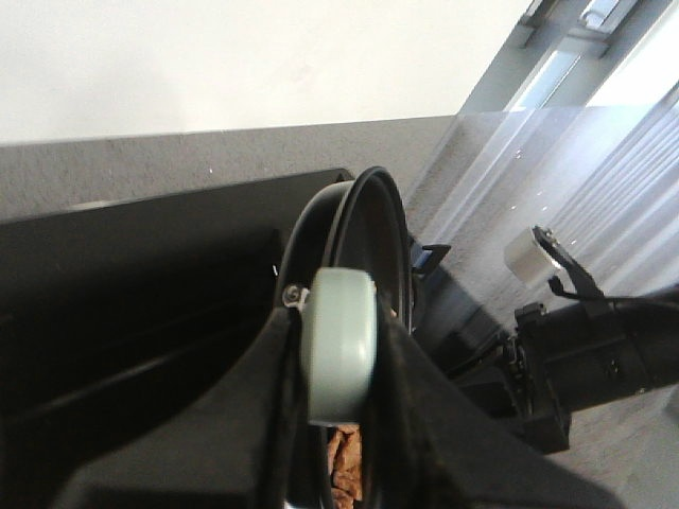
- the surface at [330, 156] z distance from camera: 76 centimeters
- depth to the surface at [366, 410]: 10 centimeters
- 3D dist the surface at [366, 410] to the surface at [326, 159]: 67 centimeters
- the surface at [326, 159] distance from lens: 75 centimeters
- the surface at [523, 169] depth (from camera): 107 centimeters
- the surface at [547, 423] z distance from camera: 32 centimeters
- deeper of the surface at [227, 117] and the surface at [547, 335]: the surface at [227, 117]
- point-to-point distance the surface at [523, 169]–the surface at [330, 156]: 49 centimeters
